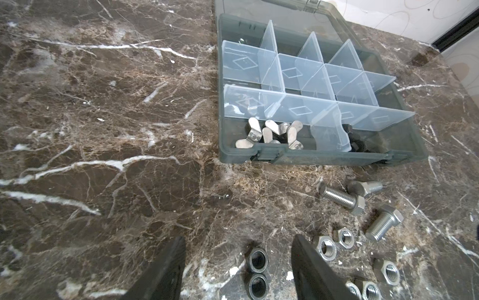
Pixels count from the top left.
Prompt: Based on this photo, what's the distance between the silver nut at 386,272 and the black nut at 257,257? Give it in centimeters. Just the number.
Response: 17.0

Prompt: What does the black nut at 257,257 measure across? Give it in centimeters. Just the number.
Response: 2.3

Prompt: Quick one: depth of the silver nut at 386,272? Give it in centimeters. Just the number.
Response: 20.6

